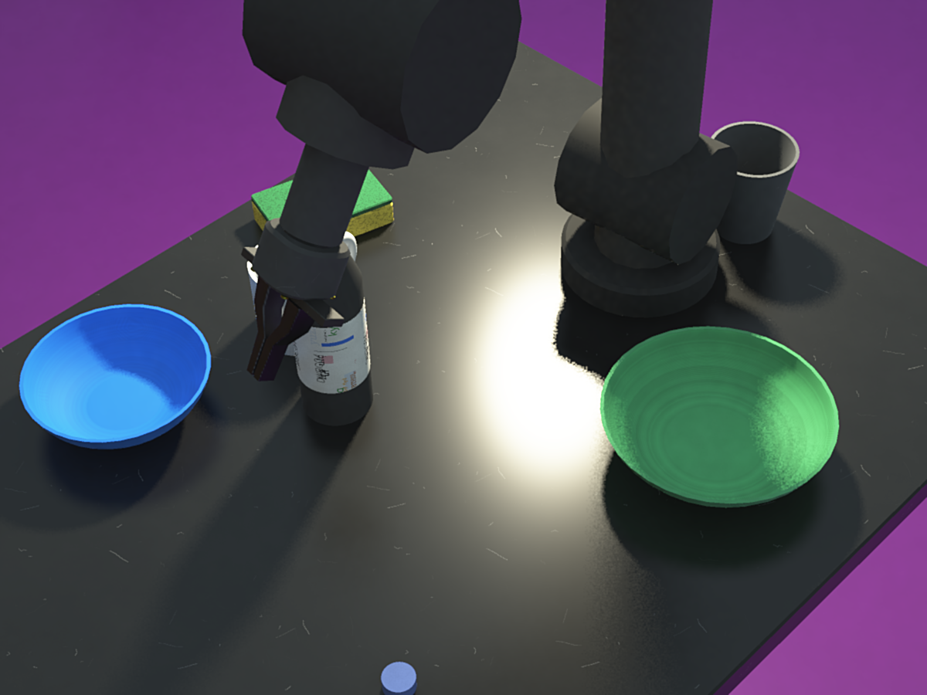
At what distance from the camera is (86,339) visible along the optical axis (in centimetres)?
128.6

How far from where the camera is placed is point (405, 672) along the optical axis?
1.065 meters

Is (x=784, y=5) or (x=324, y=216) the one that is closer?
(x=324, y=216)

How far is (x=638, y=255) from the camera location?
4.293 ft

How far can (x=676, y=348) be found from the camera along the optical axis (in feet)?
4.120

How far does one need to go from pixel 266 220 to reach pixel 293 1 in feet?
1.889

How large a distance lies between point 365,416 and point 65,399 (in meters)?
0.253

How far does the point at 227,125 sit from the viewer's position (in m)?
2.985

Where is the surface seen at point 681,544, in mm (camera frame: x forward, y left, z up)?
(1153, -168, -151)

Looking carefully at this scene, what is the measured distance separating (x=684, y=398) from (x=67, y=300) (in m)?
1.653

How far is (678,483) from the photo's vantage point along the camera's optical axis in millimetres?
1185

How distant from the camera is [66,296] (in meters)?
2.648

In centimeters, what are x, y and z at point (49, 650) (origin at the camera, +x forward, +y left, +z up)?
(109.7, 30.4, -22.2)

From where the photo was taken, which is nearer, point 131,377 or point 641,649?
point 641,649

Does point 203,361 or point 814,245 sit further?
point 814,245

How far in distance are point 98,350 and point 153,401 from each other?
74 mm

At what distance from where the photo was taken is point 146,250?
107.47 inches

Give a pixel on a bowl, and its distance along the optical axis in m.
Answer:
[718, 416], 1.238 m
